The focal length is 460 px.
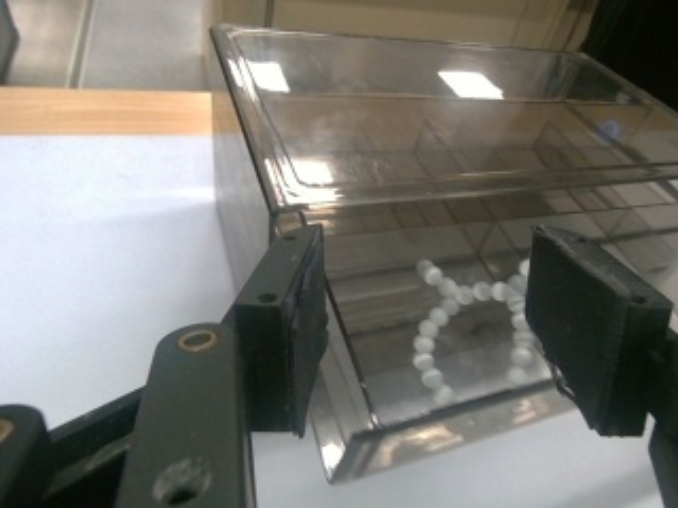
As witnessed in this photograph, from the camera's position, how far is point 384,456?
0.103 m

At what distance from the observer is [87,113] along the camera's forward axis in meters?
0.364

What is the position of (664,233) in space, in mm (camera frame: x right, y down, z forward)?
(158, -10, 209)

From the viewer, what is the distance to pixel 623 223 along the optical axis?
19.6 cm

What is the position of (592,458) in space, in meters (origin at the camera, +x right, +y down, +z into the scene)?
(0.115, 0.093, 0.198)

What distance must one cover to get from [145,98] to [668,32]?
1.221 metres

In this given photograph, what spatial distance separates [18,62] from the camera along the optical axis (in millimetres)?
1690

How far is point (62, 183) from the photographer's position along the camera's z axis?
0.276 m

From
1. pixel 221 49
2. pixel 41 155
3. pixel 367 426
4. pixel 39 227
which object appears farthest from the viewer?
pixel 41 155

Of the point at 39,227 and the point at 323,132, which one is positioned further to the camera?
the point at 39,227

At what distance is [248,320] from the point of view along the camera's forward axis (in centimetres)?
7.5

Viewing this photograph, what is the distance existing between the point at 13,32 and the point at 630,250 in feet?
7.340

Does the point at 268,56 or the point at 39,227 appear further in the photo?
the point at 39,227

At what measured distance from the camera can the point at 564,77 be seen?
24.6 cm

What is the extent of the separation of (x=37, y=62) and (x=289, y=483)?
2.002 meters

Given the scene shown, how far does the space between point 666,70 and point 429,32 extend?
65.1cm

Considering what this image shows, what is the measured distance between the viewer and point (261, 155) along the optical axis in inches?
5.65

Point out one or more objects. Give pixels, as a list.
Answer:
- box (484,128)
- white bead bracelet (424,350)
